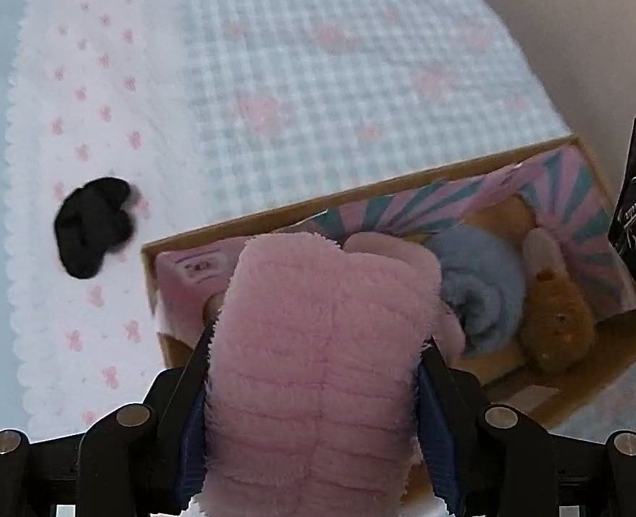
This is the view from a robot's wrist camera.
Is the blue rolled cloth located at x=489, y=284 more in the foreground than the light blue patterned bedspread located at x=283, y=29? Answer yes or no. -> yes
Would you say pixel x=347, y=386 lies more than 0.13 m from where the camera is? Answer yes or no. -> no
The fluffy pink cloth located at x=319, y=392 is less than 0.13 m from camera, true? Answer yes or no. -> yes
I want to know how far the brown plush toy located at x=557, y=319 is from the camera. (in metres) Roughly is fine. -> 0.28
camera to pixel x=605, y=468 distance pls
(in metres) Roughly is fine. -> 0.06
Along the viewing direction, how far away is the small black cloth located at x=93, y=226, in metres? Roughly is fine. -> 0.29
